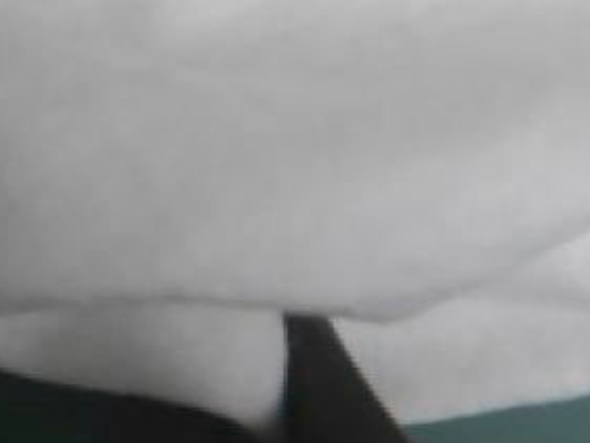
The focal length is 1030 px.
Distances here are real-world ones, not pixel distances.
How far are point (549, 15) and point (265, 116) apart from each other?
0.03 metres

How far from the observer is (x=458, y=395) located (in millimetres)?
125

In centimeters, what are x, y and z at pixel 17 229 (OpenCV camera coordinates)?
(-2.8, 0.1, 10.3)

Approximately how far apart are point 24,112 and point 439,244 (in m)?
0.04

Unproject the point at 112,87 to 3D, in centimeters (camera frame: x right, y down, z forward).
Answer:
(-1.9, -1.4, 10.6)

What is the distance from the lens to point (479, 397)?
0.411ft

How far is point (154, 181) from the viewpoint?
0.342ft

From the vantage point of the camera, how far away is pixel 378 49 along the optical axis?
113mm

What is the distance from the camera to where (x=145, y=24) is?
10.7cm

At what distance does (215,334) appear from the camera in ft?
0.36

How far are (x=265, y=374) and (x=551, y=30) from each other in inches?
1.96

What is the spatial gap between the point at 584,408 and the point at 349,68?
5.0 cm

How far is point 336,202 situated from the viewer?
0.11 meters

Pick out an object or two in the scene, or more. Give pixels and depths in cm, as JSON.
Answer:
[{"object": "T-shirt", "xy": [265, 40], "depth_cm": 11.1}]

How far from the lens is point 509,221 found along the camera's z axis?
0.368 feet
